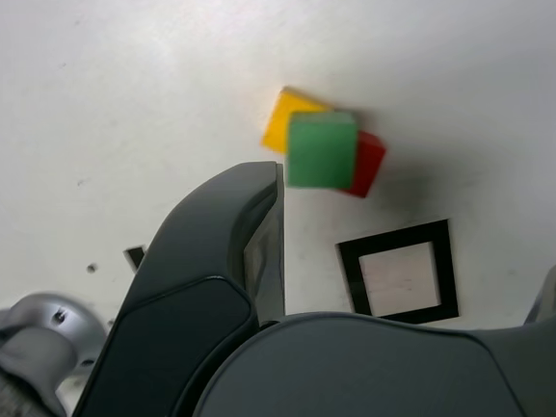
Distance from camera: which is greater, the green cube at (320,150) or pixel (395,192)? pixel (395,192)
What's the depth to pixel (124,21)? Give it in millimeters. 268
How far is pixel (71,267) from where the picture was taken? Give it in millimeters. 366
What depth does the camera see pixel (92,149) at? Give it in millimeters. 312
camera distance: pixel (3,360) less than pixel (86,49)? nope
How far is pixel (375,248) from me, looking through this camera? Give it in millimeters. 327
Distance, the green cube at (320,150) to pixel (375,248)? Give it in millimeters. 132
